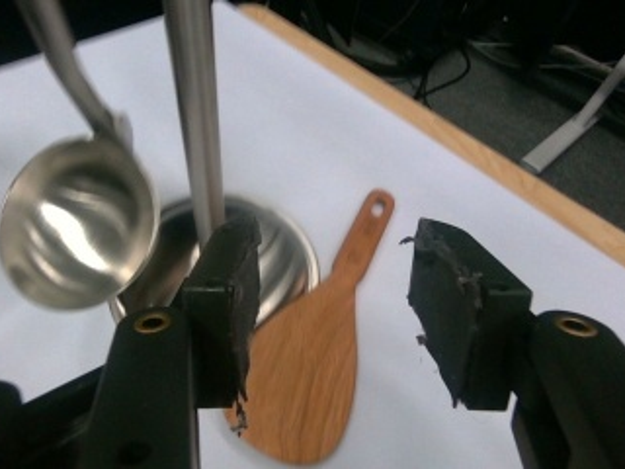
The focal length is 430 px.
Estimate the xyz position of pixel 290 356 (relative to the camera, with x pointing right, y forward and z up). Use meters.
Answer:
(-0.014, 0.267, -0.077)

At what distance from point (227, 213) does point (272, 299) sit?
8.3 cm

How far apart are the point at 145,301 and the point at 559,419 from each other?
0.27 metres

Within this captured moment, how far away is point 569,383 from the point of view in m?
0.06

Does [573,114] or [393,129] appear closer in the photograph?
[393,129]

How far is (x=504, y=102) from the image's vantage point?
1.59m

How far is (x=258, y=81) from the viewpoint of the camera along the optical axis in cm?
44.7

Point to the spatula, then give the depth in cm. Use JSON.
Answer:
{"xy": [311, 374], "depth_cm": 26.3}

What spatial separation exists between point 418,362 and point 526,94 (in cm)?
166.9

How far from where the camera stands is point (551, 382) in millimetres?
62

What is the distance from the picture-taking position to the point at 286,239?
324 millimetres

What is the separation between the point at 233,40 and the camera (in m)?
0.49

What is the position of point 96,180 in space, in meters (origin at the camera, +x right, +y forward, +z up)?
(-0.090, 0.173, 0.022)

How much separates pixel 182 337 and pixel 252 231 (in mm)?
40

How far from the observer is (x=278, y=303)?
0.29 m

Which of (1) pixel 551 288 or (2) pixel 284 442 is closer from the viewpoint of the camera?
(2) pixel 284 442

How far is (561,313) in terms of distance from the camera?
0.237ft

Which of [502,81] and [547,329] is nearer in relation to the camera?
[547,329]
